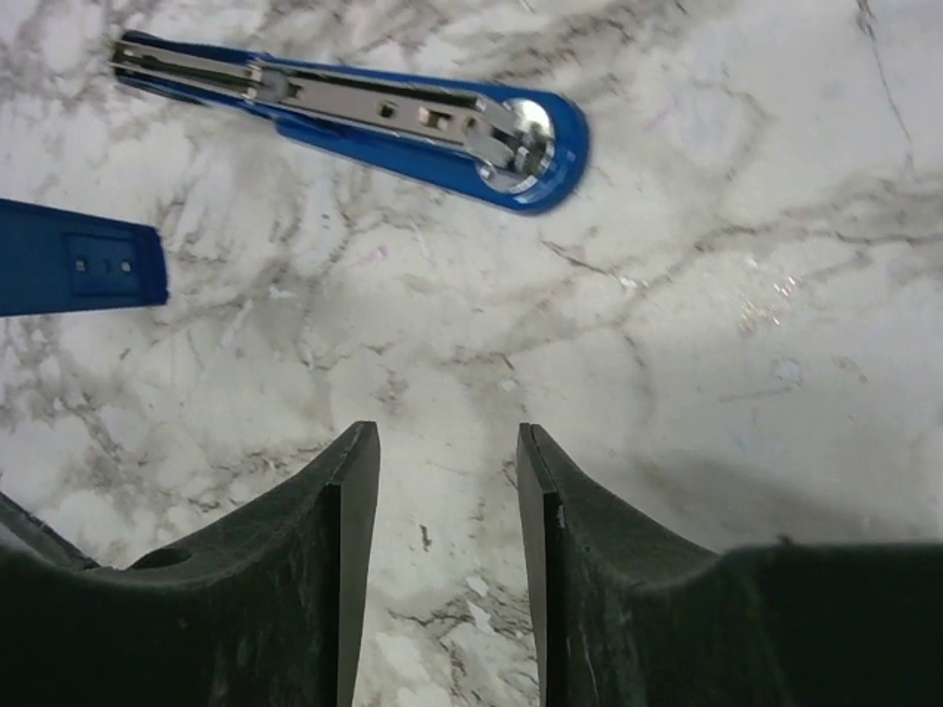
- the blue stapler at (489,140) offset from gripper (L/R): right: 1.0 centimeters
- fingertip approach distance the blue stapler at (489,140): 8.0 centimeters
